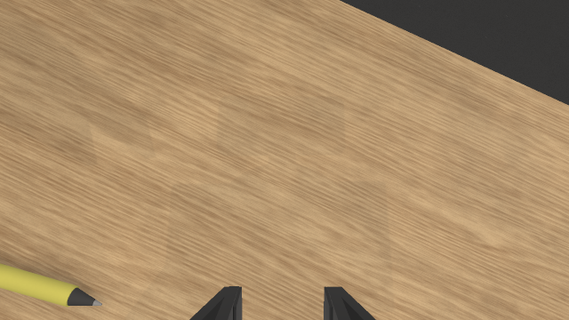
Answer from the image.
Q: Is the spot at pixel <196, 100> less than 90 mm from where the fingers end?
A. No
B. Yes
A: A
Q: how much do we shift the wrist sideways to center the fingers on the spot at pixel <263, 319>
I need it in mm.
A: 10 mm left.
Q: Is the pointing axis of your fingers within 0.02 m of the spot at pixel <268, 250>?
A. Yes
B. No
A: A
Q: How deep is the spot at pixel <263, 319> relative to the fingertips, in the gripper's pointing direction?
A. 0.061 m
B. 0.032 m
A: A
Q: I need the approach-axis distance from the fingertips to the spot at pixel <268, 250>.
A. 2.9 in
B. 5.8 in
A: A
